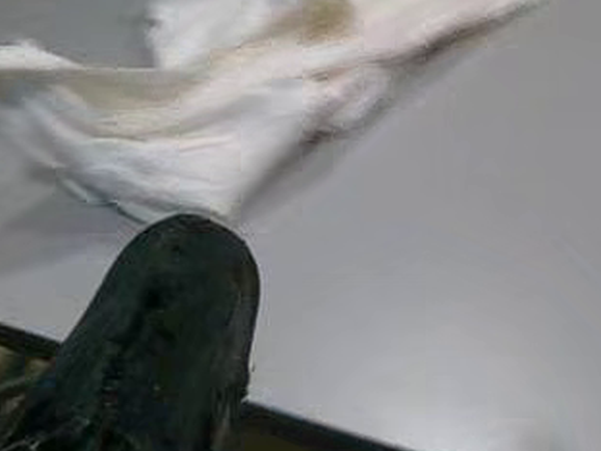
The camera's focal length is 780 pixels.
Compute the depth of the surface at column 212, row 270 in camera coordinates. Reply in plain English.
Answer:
Depth: 0.090 m.
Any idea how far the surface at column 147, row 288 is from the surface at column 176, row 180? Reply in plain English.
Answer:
roughly 0.302 m
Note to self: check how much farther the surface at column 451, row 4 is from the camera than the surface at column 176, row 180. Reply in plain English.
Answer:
Approximately 0.146 m.
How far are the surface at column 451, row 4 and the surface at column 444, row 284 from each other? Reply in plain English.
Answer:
approx 0.274 m
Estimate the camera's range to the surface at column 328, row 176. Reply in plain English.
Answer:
That's 0.407 m.
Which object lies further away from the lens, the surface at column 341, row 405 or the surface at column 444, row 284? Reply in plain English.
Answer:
The surface at column 444, row 284 lies farther out.
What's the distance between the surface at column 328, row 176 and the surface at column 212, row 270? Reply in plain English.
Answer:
Approximately 0.319 m.
